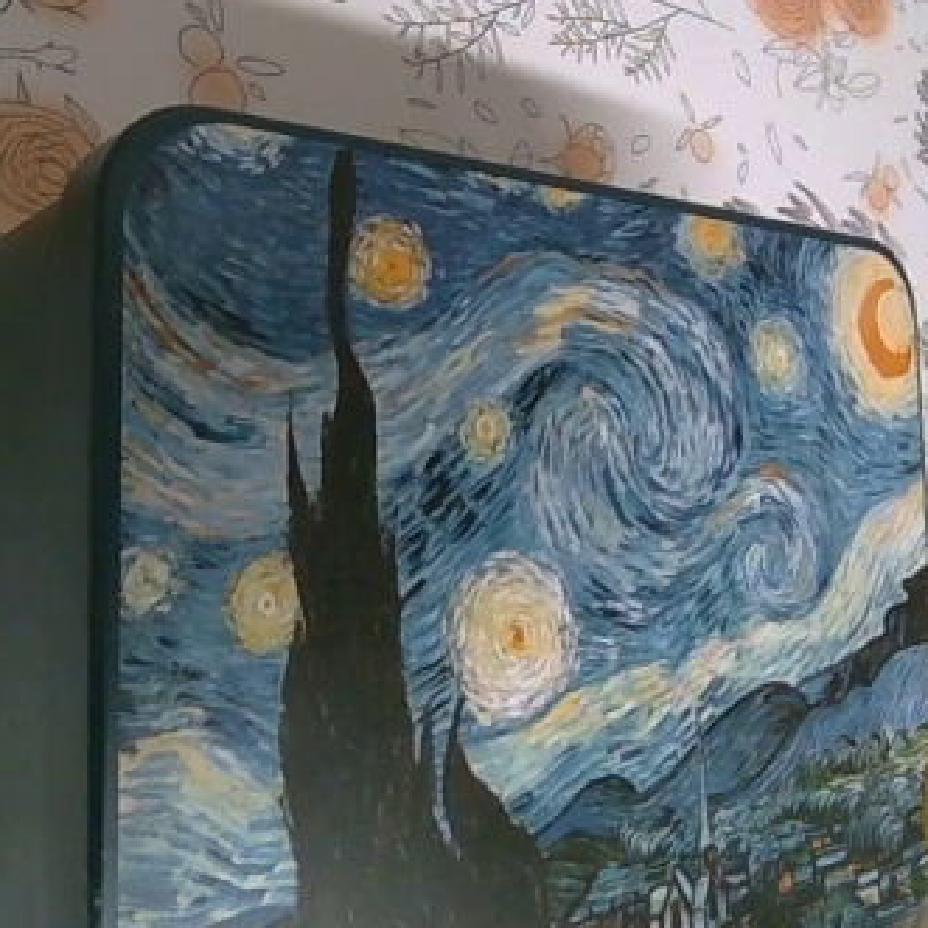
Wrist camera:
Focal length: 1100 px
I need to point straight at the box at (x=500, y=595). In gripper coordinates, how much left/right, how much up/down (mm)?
17 mm to the right, then 23 mm down
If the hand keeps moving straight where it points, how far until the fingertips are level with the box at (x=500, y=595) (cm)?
5.4 cm
